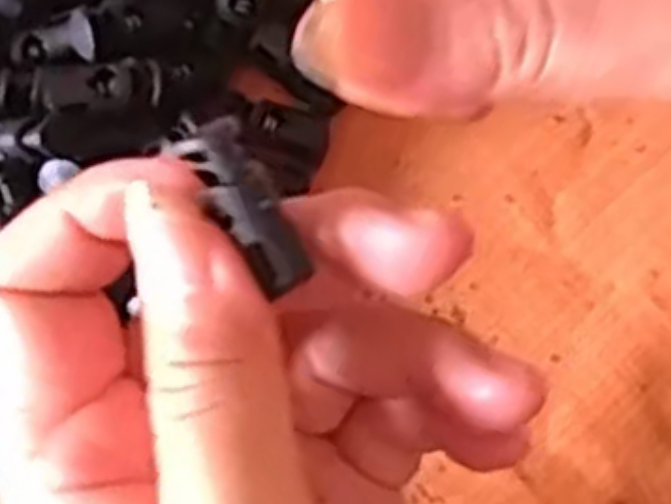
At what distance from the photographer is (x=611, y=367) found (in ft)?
0.974

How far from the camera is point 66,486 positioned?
7.41 inches

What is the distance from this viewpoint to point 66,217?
0.197 meters

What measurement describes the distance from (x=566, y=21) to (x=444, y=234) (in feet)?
0.112

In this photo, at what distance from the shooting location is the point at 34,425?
192 mm

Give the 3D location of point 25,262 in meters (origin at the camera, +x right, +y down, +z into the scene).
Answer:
(-0.049, 0.002, 0.198)

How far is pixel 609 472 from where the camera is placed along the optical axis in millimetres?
290

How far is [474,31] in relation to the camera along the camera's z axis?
17.1 centimetres

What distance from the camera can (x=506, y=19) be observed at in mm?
171

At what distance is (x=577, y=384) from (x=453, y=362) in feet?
0.361

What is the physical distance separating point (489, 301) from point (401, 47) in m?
0.144

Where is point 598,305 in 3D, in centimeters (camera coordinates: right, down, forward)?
(6.2, 1.3, 30.5)

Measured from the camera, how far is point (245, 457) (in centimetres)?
17.6

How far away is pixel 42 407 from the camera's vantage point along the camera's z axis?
193mm

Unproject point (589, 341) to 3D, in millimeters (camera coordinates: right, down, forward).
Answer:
(59, 21, 300)
